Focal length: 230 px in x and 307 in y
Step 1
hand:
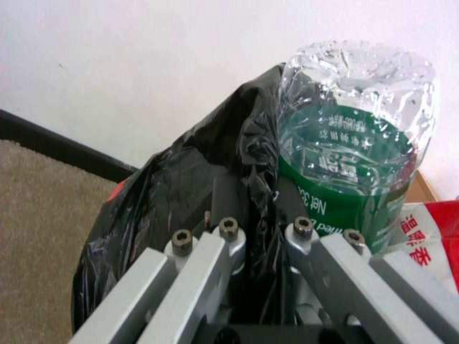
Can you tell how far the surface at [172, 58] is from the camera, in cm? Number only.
35.7
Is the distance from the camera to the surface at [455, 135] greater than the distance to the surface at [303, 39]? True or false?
true
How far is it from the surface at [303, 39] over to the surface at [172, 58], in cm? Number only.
20.0
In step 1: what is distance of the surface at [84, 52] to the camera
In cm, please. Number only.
33.9
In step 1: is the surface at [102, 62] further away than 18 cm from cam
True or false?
true
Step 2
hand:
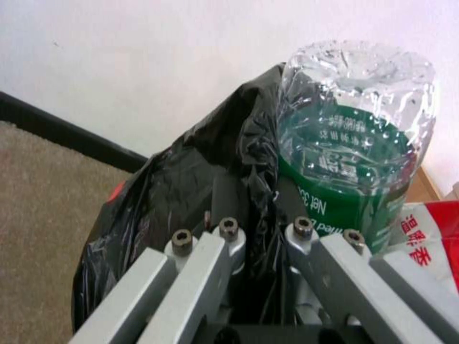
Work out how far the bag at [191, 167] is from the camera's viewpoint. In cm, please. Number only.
13.8
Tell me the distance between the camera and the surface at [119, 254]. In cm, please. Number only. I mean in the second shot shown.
12.7
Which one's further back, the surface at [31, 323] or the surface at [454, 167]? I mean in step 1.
surface at [454, 167]
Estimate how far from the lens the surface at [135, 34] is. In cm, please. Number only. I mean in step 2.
34.6
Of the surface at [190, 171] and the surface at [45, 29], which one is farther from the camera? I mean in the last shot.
surface at [45, 29]
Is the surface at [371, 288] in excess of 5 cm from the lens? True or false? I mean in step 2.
true
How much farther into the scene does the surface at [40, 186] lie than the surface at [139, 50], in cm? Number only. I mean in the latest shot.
5.7
